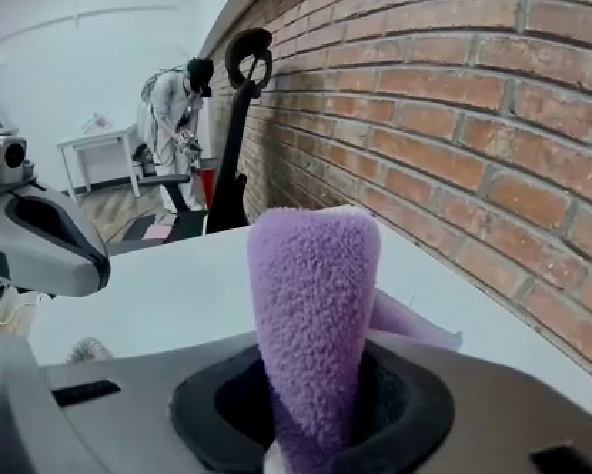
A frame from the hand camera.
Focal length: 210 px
1. distance the surface at (475, 286) and the surface at (408, 34)
No need to be exact. Reply in plain English.
In the real scene, the surface at (475, 286) and the surface at (408, 34) are separated by 44 cm, point to point.
2. What is the depth separation between the surface at (475, 286) and the surface at (400, 127), the farther of the two? No need to be exact. Reply in plain English.
The additional distance from the camera to the surface at (400, 127), beyond the surface at (475, 286), is 5 cm.
3. From where this photo was taken, how far away is the surface at (343, 53)? No need to be exact. Reply in plain English.
The distance between the camera and the surface at (343, 53) comes out to 39 cm.
